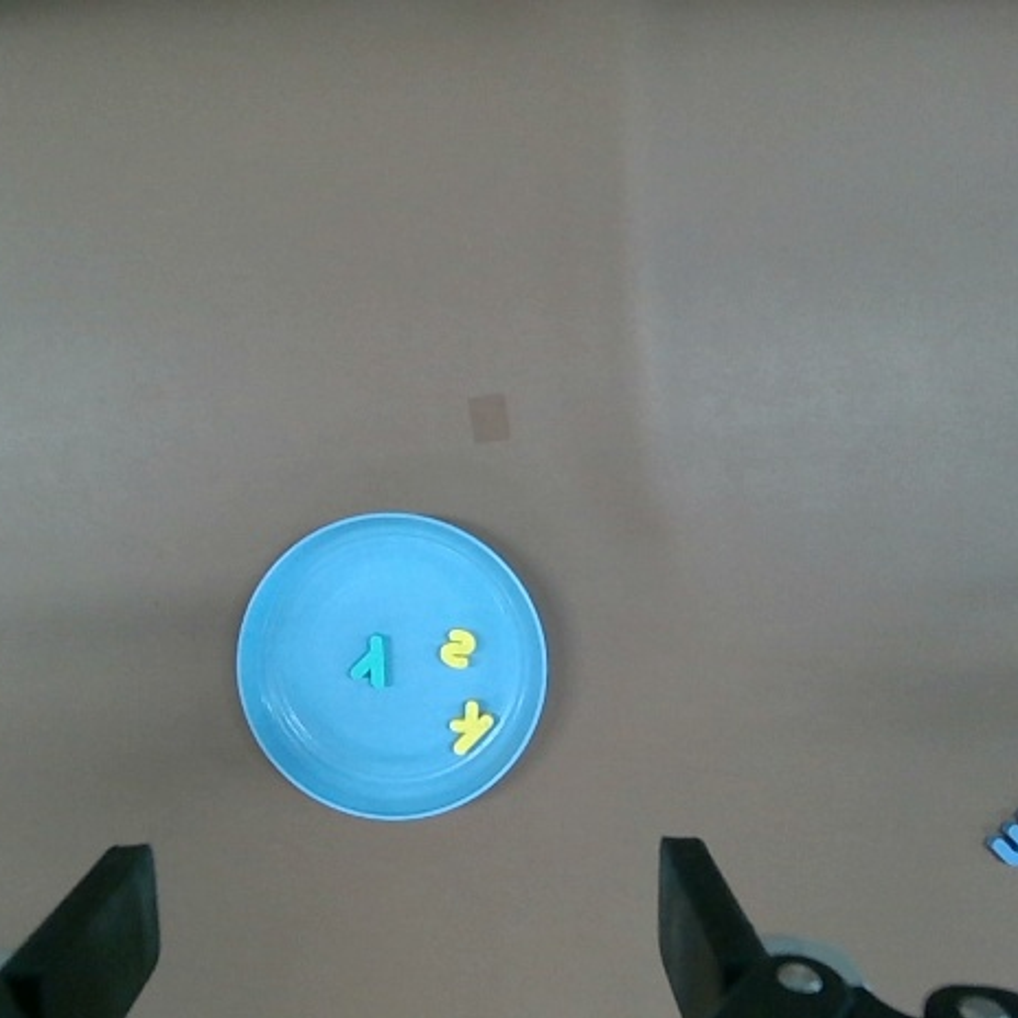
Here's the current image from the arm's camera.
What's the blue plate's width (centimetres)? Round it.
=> 20 centimetres
